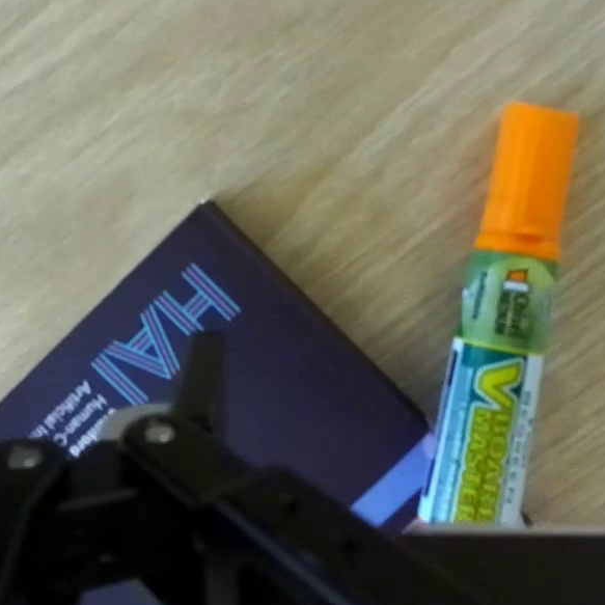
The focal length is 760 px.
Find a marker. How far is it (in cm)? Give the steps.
Pixel: (496, 359)
Opposite edges: (462, 311), (548, 323)
Apparent size = sqrt((548 - 462)^2 + (323 - 311)^2) = 87 px
Real size: about 1.9 cm
Distance = focal length * real size / apparent size = 760 * 1.9 / 87 = 16.6 cm
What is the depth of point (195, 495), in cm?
9.7
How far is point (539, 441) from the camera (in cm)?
19.9
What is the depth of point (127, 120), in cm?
18.6
